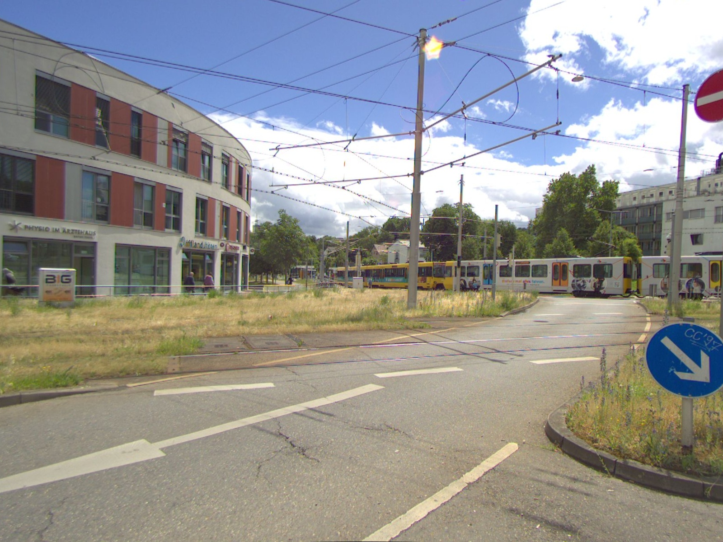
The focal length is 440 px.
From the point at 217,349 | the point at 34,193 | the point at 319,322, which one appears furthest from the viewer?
the point at 34,193

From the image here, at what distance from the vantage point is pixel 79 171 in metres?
24.0

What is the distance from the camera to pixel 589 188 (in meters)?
77.6

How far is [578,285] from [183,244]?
3266 centimetres

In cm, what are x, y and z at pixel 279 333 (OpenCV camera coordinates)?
(-185, 137, 1015)

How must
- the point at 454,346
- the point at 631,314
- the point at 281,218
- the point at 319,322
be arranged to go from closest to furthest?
the point at 454,346 < the point at 319,322 < the point at 631,314 < the point at 281,218

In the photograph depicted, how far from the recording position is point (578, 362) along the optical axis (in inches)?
287

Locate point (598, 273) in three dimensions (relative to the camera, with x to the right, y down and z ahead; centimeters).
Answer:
(2037, 22, 3783)

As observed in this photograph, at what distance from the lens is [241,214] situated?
41759 mm

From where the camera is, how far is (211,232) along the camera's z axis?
34659 mm

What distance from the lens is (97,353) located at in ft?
25.7

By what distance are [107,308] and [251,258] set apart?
38809 mm

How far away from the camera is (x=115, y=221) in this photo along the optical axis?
84.6 feet

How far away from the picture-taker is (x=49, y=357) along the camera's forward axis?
7490 millimetres

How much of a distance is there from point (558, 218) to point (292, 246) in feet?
167

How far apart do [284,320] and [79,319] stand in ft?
18.0

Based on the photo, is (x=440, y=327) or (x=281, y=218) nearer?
(x=440, y=327)

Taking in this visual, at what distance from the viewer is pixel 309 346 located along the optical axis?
350 inches

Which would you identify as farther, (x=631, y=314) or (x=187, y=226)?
(x=187, y=226)

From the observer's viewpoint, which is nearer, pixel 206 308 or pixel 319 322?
pixel 319 322

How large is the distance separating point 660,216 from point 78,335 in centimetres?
8205

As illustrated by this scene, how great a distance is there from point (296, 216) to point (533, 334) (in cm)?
3852

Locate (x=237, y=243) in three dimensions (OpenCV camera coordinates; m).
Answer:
(-11.24, -2.39, 40.59)
